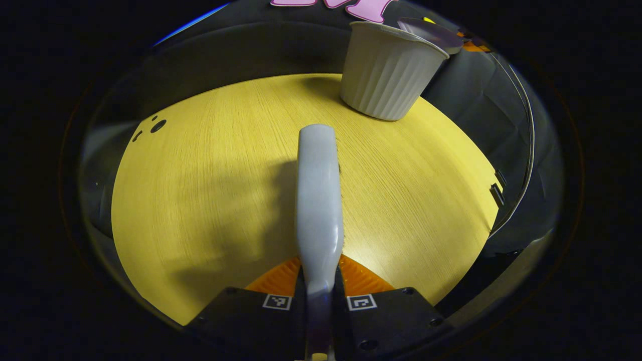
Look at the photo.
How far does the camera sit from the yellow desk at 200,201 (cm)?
14.6 centimeters
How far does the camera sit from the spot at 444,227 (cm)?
16.9 centimeters
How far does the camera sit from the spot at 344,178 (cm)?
18.5 centimeters
